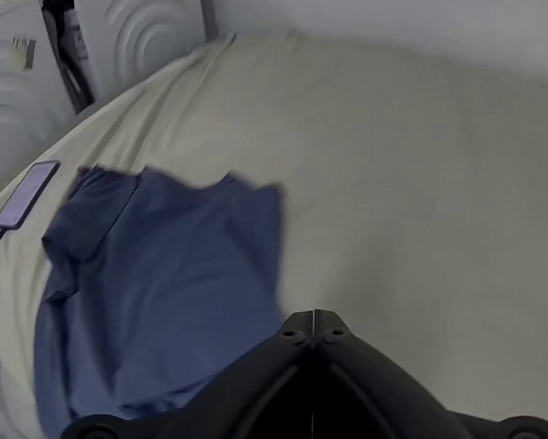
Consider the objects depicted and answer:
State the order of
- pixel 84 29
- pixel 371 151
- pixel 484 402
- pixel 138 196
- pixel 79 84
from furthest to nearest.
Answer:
pixel 79 84, pixel 84 29, pixel 371 151, pixel 138 196, pixel 484 402

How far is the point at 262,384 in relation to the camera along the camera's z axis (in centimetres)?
7.3

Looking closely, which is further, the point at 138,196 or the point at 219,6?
the point at 219,6

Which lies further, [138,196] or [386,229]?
[138,196]

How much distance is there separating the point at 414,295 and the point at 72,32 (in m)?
1.022

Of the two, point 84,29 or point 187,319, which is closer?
point 187,319

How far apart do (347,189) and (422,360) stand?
22.7 centimetres

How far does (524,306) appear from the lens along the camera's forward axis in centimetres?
24.5

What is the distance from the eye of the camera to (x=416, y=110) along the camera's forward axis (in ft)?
1.689

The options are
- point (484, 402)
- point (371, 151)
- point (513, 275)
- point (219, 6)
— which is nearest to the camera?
point (484, 402)

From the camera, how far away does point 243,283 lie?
311 millimetres

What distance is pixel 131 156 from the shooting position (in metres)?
0.480

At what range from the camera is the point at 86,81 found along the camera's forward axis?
0.792m

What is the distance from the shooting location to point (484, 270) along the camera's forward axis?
0.283 metres

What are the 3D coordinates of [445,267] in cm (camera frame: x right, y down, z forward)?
(18.0, 5.6, 29.6)

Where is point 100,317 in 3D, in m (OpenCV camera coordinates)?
(-0.183, 0.107, 0.291)

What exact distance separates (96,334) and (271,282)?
0.191 meters

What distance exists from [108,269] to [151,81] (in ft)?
1.778

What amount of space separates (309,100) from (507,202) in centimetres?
39.5

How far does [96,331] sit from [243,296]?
160 mm

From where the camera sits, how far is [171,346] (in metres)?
0.271

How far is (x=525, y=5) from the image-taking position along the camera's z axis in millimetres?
582

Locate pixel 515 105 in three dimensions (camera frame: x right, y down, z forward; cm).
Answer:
(54.4, -24.2, 52.1)
